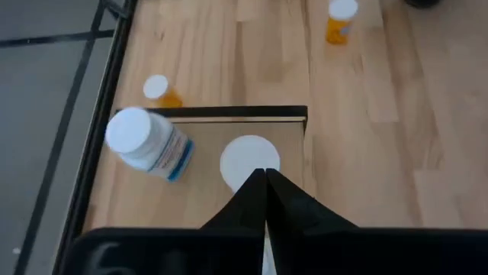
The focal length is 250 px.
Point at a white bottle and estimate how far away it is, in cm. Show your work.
Pixel: (151, 145)
Opposite edges: (137, 169), (159, 115)
Span in pixels = √((159 - 137)² + (169 - 115)²) = 58 px
Actual span ≈ 4.7 cm
Depth = focal length · actual span / span in pixels = 250 · 4.7 / 58 = 20.3 cm
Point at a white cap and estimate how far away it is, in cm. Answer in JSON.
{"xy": [156, 84], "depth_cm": 41.1}
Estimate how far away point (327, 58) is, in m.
0.446
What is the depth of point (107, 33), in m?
1.750
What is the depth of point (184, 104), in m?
0.465
